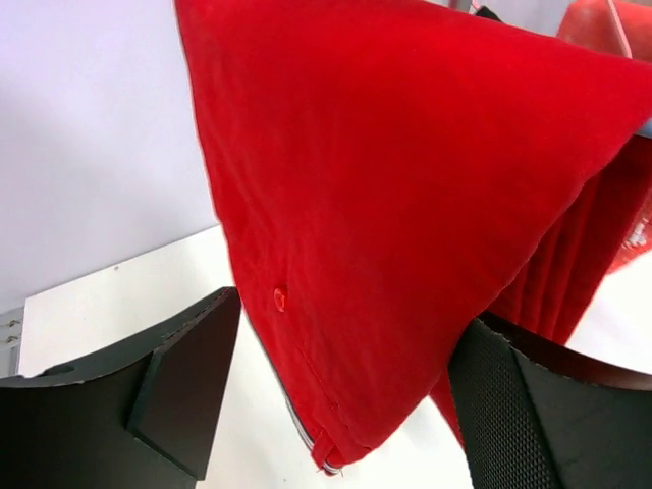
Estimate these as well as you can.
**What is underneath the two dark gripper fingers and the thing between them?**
A plain white surface is under them.

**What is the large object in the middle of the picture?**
A piece of red cloth

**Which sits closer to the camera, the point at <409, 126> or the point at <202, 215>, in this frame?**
Should be the point at <409, 126>.

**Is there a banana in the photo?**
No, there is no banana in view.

